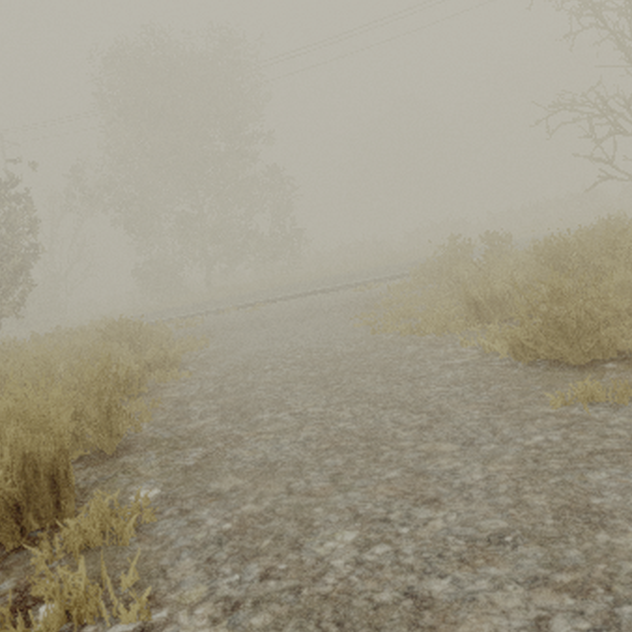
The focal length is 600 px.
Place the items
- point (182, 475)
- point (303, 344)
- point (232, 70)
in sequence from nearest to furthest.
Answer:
point (182, 475)
point (303, 344)
point (232, 70)

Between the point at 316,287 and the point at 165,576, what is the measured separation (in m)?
13.7

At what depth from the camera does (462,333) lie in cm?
657

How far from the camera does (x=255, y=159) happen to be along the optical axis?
2699cm

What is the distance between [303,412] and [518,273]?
396cm

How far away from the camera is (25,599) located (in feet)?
7.58

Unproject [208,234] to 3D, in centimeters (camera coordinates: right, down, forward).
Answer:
(-510, -385, 2728)

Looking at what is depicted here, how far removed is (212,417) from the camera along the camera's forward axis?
4783mm

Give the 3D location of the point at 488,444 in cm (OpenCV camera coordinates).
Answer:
(79, 57, 319)

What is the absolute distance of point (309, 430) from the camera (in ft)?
12.9

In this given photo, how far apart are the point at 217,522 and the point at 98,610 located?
2.24ft

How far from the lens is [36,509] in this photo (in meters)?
3.01

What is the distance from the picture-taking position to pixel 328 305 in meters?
11.9

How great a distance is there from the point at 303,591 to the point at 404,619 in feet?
1.17

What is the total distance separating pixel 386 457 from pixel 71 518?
157 cm

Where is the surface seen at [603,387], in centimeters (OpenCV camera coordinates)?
(156, 36, 380)

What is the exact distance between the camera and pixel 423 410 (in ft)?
13.0

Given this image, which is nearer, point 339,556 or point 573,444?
point 339,556

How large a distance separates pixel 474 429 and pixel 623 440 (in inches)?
27.5

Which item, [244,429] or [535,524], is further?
[244,429]

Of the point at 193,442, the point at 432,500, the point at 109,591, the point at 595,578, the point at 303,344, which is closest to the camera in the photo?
the point at 595,578

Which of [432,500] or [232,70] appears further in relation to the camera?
[232,70]

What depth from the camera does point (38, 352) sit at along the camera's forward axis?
6.35 meters
